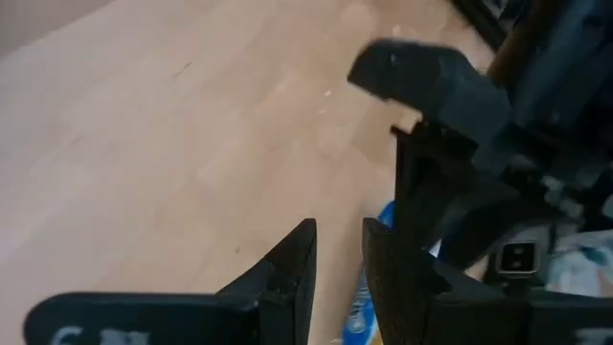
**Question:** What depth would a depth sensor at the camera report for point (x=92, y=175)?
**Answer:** 20.4 cm

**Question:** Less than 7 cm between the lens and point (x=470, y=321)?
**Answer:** yes

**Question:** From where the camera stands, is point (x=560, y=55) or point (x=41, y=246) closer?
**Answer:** point (x=560, y=55)

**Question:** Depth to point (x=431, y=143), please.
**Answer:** 14.3 cm

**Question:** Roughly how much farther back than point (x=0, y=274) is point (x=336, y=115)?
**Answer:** 16.5 cm

